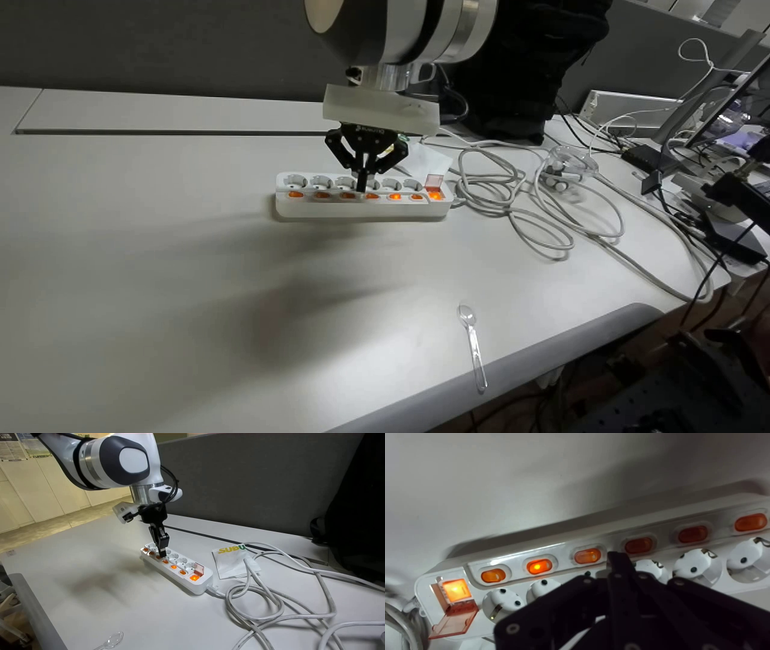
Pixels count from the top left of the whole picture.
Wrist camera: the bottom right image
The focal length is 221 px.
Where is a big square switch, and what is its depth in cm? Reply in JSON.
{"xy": [456, 590], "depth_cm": 19.9}
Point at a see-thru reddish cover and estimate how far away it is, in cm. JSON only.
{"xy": [455, 621], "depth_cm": 19.2}
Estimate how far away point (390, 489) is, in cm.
20.5
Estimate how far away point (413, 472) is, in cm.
19.9
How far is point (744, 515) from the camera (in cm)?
16.5
